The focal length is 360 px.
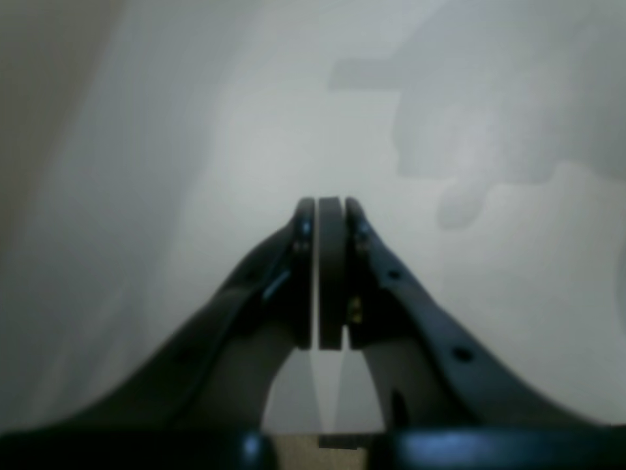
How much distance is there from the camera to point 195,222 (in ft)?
0.608

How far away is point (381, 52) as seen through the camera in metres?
0.178

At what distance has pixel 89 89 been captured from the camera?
0.653 feet

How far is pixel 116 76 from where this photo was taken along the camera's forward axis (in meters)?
0.198

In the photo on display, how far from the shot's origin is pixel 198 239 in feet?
0.605

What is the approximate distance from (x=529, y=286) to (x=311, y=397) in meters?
0.114

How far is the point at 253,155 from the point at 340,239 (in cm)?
10.1

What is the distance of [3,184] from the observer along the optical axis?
0.203m

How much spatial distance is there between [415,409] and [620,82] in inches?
7.23

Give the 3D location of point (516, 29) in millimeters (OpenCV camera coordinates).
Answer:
(99, -100, 168)

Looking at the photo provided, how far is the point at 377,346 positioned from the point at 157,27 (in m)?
0.206

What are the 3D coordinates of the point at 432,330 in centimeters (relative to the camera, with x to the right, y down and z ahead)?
(2.3, 1.8, 6.7)

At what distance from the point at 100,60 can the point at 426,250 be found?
0.203 meters

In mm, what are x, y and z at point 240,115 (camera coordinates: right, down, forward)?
(-38, -62, 186)

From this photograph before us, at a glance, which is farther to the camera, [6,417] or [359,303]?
[6,417]

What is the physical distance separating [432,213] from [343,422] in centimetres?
10.8

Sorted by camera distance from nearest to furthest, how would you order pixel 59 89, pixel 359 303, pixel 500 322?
1. pixel 359 303
2. pixel 500 322
3. pixel 59 89

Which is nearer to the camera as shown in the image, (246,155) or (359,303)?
(359,303)

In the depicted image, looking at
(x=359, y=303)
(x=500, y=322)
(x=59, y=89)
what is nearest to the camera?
(x=359, y=303)

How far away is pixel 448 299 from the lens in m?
0.161

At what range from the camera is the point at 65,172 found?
0.197 meters

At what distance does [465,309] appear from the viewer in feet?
0.524

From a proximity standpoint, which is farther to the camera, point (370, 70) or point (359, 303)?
point (370, 70)
